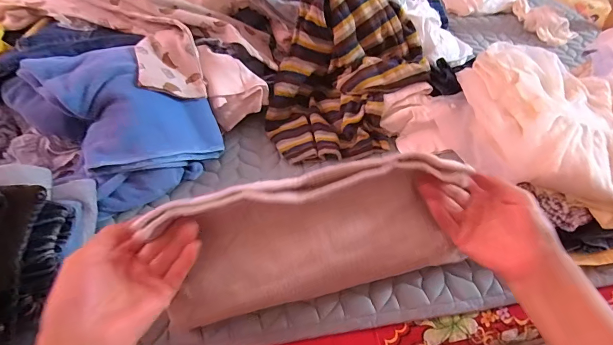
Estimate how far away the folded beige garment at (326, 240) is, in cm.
35.1
